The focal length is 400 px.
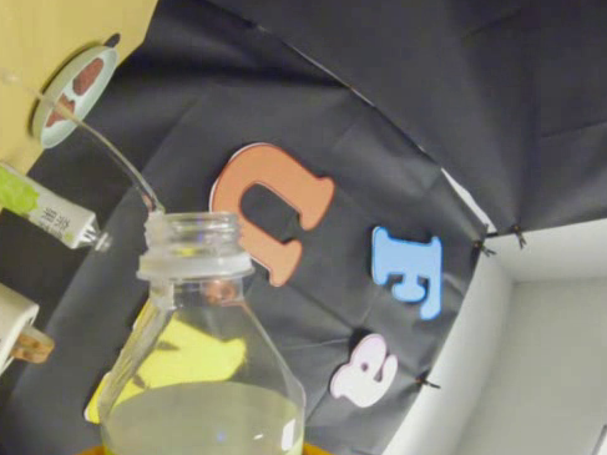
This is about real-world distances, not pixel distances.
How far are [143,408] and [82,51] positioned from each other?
67.7 cm

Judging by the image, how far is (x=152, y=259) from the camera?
0.345 feet

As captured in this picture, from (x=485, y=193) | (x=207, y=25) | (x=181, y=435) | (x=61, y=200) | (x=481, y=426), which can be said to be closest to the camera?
(x=181, y=435)

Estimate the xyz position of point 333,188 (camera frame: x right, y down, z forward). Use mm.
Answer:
(80, -115, 1040)

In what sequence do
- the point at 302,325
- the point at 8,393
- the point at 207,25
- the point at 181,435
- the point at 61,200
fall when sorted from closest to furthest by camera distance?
1. the point at 181,435
2. the point at 61,200
3. the point at 8,393
4. the point at 207,25
5. the point at 302,325

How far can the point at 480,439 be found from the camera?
161.7cm

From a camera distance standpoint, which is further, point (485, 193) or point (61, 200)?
point (485, 193)

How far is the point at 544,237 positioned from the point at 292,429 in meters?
1.945

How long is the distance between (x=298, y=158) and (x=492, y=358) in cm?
162.3

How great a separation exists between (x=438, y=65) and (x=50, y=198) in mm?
901

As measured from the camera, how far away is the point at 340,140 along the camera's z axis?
102.9 centimetres

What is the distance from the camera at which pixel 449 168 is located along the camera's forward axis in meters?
1.201

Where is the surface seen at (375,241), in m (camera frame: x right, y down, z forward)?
(0.203, 0.039, 1.111)

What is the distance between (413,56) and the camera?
0.877 m

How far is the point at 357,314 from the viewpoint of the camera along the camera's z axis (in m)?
1.087

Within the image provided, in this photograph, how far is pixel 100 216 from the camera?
2.343ft

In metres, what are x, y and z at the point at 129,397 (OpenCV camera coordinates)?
(-0.046, 0.052, 0.092)

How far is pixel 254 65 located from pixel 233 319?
36.73 inches

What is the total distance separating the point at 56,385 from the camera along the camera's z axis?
2.088ft

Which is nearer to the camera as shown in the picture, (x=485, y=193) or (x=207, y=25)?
(x=207, y=25)

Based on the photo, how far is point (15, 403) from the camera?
22.71 inches

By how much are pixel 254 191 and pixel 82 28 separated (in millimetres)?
554

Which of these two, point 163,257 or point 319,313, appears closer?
point 163,257
